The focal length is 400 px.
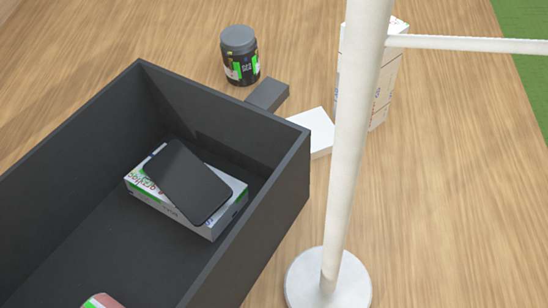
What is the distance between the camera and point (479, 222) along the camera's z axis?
23.61 inches

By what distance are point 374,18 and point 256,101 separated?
55.1 cm

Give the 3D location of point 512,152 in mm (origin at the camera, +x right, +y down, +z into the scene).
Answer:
(401, -3, 671)

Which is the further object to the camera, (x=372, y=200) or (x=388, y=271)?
(x=372, y=200)

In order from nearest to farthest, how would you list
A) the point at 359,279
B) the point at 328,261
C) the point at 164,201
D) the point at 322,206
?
the point at 328,261, the point at 359,279, the point at 164,201, the point at 322,206

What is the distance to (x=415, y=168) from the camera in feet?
2.178

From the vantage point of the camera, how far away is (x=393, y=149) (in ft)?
2.262

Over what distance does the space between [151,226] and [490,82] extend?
67.6 centimetres

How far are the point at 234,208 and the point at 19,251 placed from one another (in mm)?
303

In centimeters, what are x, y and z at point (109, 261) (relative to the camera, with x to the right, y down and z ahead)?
(-24.5, 16.0, 59.5)

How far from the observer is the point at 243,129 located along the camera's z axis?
58.4 centimetres

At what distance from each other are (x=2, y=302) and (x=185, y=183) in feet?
0.996

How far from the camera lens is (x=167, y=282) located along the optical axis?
57.1 centimetres

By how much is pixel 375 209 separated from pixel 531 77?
1.929m

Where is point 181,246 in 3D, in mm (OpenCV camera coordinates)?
(-139, 140, 602)

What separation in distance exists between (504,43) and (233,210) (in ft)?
1.553

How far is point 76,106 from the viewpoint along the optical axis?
2.621ft

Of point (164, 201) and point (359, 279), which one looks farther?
point (164, 201)

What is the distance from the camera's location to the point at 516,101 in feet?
2.419

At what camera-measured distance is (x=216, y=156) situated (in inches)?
27.51

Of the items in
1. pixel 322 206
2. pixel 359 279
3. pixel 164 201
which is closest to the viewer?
pixel 359 279

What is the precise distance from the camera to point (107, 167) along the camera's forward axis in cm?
63.7
